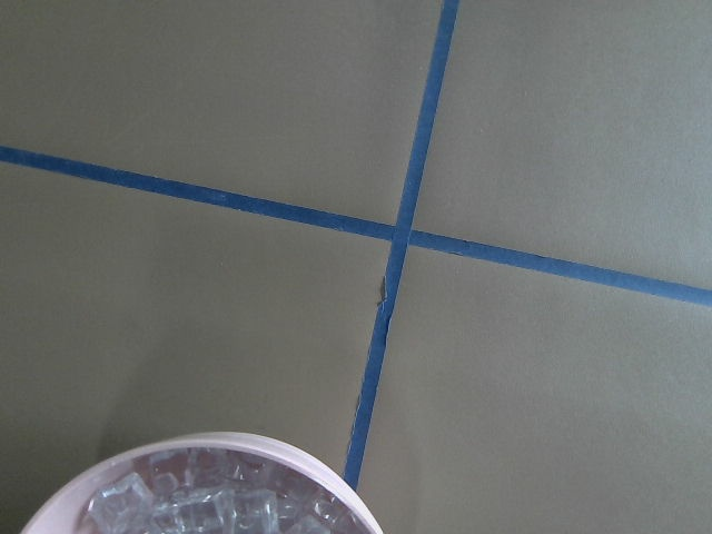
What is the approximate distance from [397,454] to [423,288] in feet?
0.357

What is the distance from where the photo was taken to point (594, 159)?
0.333 m

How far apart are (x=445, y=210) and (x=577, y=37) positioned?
0.142 m

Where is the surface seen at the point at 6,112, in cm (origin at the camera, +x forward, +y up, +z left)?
(33.9, 10.1, 23.3)

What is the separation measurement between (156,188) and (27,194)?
3.39 inches

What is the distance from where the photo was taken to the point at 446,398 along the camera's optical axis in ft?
1.095

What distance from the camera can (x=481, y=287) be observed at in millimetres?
334

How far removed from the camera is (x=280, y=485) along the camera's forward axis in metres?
0.274

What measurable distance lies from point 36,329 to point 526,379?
0.323m

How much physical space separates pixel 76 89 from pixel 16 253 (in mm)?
115

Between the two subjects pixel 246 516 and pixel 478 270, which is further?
pixel 478 270

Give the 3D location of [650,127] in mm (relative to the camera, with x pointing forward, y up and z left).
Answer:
(333, 89, -190)

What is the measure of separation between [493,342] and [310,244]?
13.4 cm

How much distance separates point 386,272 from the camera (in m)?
0.335

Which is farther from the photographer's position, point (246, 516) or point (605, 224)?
point (605, 224)

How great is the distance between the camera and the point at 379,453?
13.13 inches

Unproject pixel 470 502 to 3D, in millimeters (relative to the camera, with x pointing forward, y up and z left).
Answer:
(333, -153, -73)

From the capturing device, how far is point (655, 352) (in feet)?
1.089

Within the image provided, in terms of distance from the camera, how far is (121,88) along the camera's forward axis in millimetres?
338

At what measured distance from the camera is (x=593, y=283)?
33.3cm

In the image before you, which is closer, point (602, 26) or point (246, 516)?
point (246, 516)
